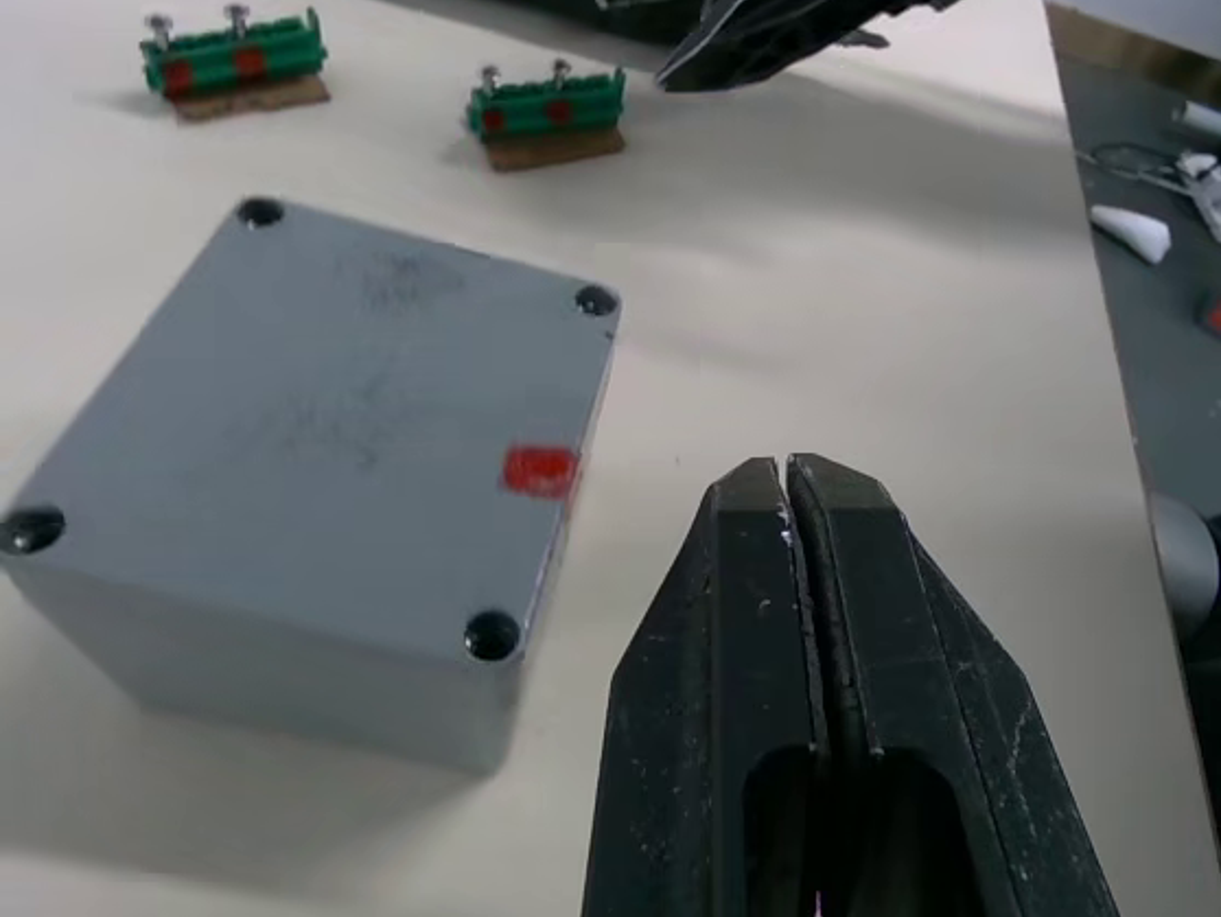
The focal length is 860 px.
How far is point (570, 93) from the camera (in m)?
0.252
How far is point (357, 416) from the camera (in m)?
0.127
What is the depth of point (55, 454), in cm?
11.3
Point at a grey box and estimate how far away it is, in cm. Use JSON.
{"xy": [294, 526], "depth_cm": 11.5}
